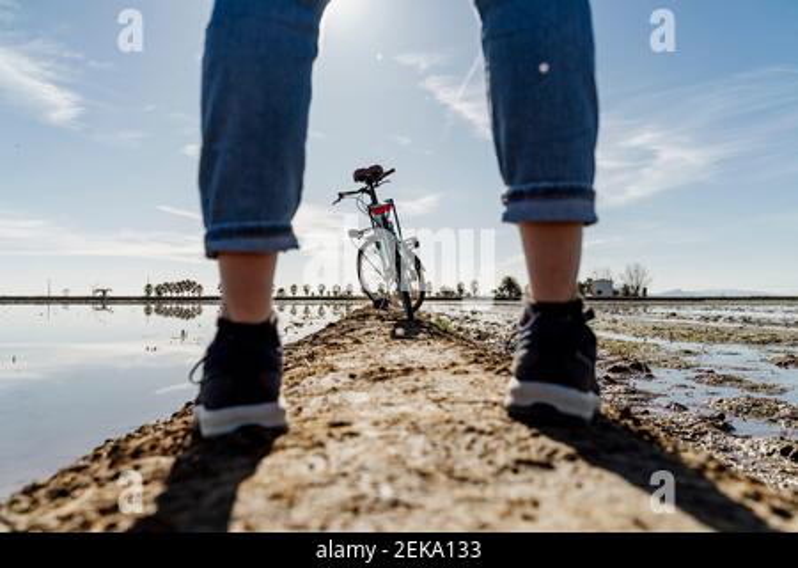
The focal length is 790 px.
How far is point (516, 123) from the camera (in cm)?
97.2
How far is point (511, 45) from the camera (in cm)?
98.8
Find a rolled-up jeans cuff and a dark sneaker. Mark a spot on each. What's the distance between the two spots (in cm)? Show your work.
Rolled-up jeans cuff: at (249, 240), depth ≈ 93.0 cm
Dark sneaker: at (554, 364), depth ≈ 97.1 cm
Difference across the image ≈ 39.6 cm
Depth difference = 97.1 − 93.0 = 4.1 cm
Distance = √(difference across the image² + depth difference²) = √(39.6² + 4.1²) = 39.8 cm
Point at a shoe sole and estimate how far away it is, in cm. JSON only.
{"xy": [550, 402], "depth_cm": 98.1}
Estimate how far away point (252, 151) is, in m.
0.94
